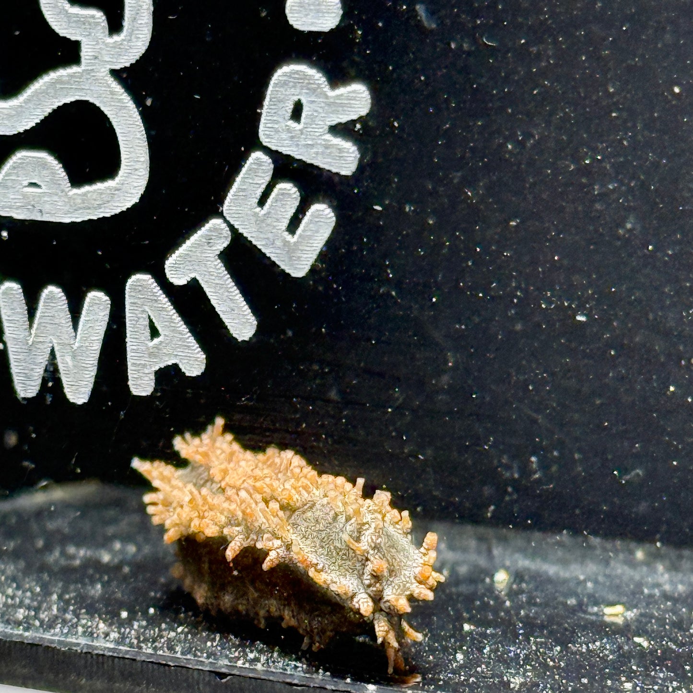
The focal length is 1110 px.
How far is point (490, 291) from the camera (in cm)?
9.4
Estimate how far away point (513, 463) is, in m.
0.097
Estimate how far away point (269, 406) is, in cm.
9.9
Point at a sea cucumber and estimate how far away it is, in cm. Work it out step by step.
Location: (287, 543)
Edge pixels: (132, 465), (431, 598)
Span in pixels = sqrt((431 - 132)^2 + (598 - 465)^2) = 327 px
True span ≈ 2.5 cm
Depth = focal length * true span / span in pixels = 1110 * 2.5 / 327 = 8.5 cm
